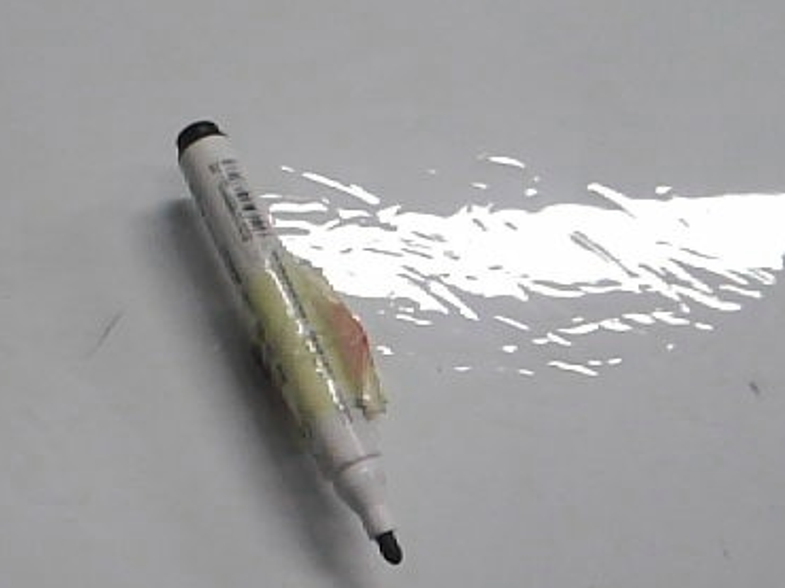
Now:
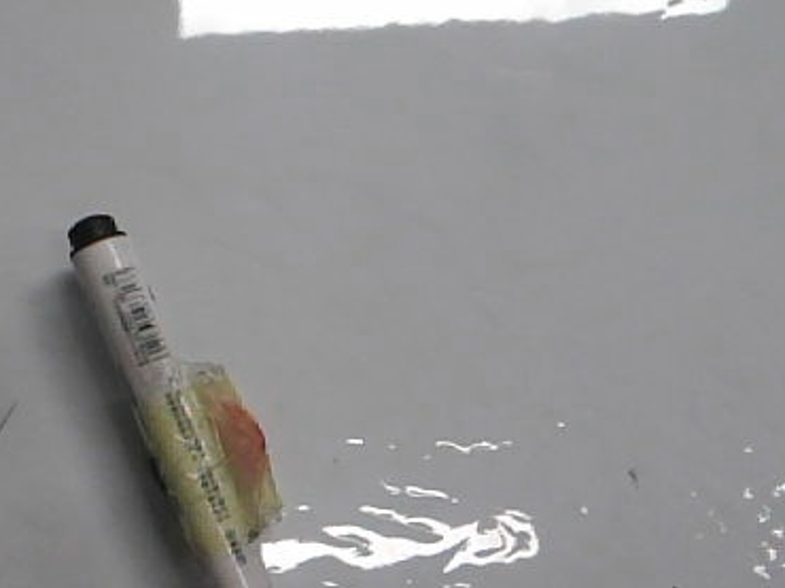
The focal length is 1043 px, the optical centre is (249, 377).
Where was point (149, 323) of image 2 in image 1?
[253, 206]
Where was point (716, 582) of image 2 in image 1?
out of view
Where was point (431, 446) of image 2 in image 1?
[537, 364]
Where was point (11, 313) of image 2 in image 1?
[121, 234]
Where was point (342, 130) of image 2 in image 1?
[429, 87]
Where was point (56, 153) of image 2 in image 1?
[166, 107]
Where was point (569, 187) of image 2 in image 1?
[651, 132]
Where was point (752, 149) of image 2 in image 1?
out of view
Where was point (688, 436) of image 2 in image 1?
out of view
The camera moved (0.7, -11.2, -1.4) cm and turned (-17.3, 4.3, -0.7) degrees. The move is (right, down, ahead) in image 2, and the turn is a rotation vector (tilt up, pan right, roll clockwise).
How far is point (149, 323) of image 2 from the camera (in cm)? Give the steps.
Match in image 1: (253, 206)
Lens distortion: small
Without the rotation = (253, 206) rotated by (17.3, -4.3, 0.7) degrees = (175, -147)
Parallax in y = -147 - 323 = -470 px
Pixels from centre = -147 - 377 = -524 px
Depth = (focal length * move down - pixels from centre * move ahead) / parallax = (1043 * (-11.2) - (-524) * (-1.4)) / (-470) = (-11681.6 - 733.6) / (-470) = -12415.2 / (-470) = 26.4 cm
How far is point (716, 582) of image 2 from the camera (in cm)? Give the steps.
Match in image 1: out of view, so can't triangulate
Depth: about 30.1 cm
